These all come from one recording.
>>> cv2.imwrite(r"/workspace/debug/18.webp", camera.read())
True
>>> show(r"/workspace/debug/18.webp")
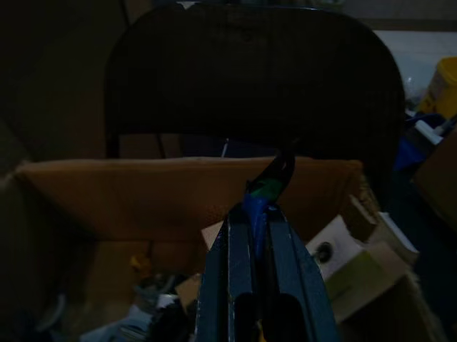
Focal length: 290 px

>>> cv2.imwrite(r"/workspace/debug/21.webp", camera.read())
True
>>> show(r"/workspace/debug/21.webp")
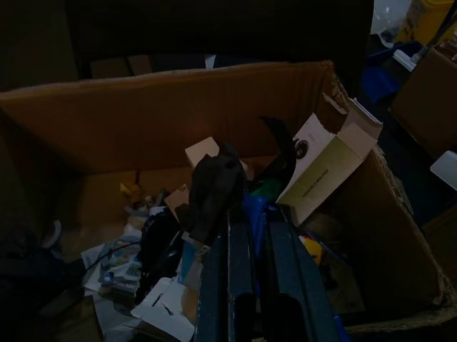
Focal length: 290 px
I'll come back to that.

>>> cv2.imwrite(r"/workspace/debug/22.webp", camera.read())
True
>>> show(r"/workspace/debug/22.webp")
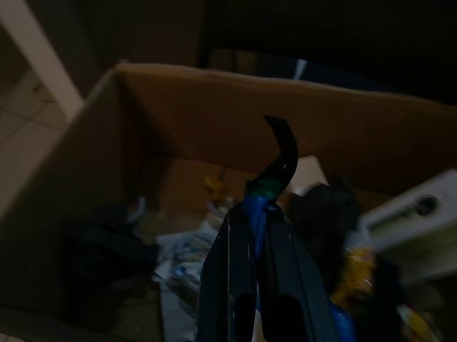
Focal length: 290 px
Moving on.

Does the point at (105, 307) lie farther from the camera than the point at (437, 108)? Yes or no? yes
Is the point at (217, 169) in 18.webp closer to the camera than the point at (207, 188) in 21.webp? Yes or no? no
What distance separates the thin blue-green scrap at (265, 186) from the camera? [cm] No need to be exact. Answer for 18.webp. 10cm
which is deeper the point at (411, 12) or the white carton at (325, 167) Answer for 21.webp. the point at (411, 12)
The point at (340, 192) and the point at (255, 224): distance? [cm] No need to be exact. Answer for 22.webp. 25cm
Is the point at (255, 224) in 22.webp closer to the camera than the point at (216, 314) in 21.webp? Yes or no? no
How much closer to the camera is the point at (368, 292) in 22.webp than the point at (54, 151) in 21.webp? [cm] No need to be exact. 18cm
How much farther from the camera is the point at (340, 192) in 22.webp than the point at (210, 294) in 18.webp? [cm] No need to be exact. 24cm
